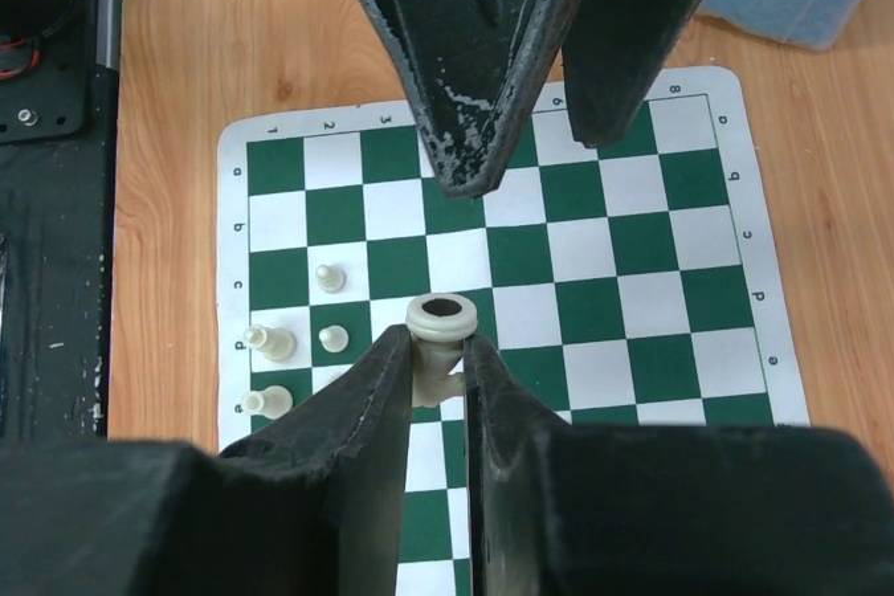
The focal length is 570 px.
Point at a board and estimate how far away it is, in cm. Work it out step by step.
Pixel: (608, 258)
Opposite edges: (218, 266), (773, 244)
Size in the image = √((773 - 218)² + (266 - 244)²) = 555 px
True size ≈ 33.6 cm
Distance = focal length · true size / size in the image = 570 · 33.6 / 555 = 34.5 cm
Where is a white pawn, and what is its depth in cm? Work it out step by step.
Pixel: (273, 341)
Opposite edges: (244, 339), (295, 348)
Size in the image = √((295 - 244)² + (348 - 339)²) = 52 px
True size ≈ 2.9 cm
Distance = focal length · true size / size in the image = 570 · 2.9 / 52 = 31.8 cm
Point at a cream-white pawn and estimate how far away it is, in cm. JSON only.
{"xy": [331, 337], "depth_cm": 33.1}
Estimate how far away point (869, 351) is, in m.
0.320
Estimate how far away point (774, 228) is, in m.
0.338
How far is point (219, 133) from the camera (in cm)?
37.4
